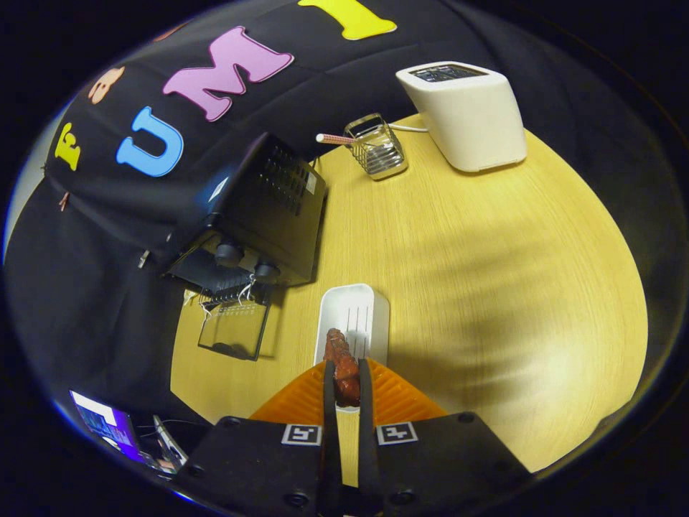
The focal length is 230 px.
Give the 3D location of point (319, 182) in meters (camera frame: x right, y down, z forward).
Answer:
(-0.049, -0.171, 0.435)

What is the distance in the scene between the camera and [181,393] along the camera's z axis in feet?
1.742

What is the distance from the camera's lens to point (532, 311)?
0.564 ft

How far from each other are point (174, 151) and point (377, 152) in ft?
2.458

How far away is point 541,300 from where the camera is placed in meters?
0.170

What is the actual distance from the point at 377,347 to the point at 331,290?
9.2cm

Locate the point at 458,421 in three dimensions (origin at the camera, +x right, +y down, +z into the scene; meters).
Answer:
(0.041, 0.066, 0.056)

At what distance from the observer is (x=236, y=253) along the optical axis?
0.881 feet

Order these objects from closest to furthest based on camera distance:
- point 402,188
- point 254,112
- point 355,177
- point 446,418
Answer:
point 446,418 < point 402,188 < point 355,177 < point 254,112

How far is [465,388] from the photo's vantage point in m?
0.176

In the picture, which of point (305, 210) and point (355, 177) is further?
point (355, 177)

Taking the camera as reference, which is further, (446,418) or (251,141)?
(251,141)

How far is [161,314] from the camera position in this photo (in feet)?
2.548

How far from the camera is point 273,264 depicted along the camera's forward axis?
1.009 ft

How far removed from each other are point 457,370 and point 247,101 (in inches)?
32.42

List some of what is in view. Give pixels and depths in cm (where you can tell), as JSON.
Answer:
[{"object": "white slot toaster", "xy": [466, 114], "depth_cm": 18.0}, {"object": "wooden table", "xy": [487, 287], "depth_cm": 21.4}, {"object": "white oblong plate", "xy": [359, 310], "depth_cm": 27.5}, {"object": "black toaster oven", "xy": [262, 215], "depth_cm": 29.6}, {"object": "small wire basket", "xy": [377, 150]}, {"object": "lit screen", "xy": [108, 426]}]

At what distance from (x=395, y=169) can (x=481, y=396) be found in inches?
15.12

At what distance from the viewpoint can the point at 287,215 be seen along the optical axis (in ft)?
1.106
